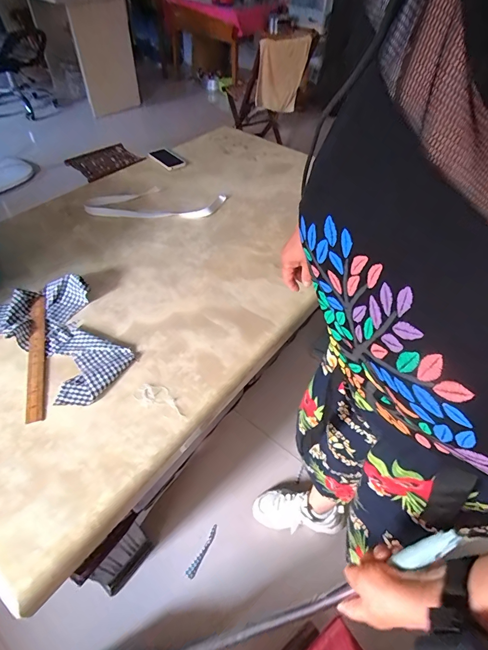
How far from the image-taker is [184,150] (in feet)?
4.708

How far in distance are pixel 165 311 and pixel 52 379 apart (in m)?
0.278

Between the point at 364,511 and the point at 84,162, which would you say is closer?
the point at 364,511

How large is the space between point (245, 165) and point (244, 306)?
77.0 centimetres

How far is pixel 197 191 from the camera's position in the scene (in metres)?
1.228

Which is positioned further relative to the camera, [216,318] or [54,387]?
[216,318]

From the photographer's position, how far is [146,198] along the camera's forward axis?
119.3 centimetres

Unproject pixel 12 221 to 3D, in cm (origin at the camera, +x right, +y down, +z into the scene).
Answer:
(-69.1, -31.1, 106.1)

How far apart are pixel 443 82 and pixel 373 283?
0.334 feet

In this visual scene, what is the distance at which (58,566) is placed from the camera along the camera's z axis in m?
0.515

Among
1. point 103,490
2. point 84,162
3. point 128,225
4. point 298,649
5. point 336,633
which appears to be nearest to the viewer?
point 103,490

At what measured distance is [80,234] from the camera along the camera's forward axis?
1.037 meters

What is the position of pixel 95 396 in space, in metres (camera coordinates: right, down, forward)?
(-0.286, 0.137, 0.684)

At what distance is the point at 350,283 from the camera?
23.4 centimetres

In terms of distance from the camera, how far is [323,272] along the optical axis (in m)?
0.255

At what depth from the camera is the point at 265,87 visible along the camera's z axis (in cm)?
208.5

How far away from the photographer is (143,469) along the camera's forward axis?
0.604 m

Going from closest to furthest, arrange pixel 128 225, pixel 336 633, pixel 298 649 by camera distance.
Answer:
pixel 336 633
pixel 298 649
pixel 128 225

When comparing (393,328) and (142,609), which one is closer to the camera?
(393,328)

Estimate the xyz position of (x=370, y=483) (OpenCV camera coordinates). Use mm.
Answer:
(179, 226, 505)

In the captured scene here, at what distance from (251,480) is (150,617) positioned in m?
0.405

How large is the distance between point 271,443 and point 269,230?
0.677 metres

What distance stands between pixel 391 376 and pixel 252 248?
33.03 inches
